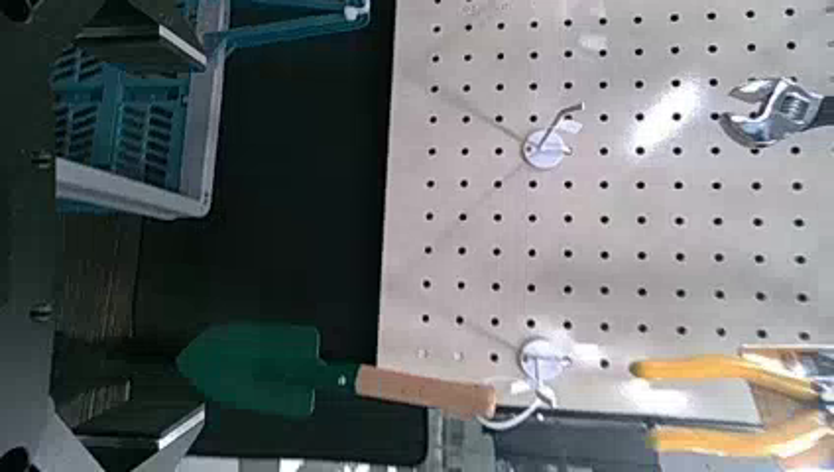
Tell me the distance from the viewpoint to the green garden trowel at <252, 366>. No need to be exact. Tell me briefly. The z-distance from the camera to the green garden trowel at <252, 366> is 28 centimetres.
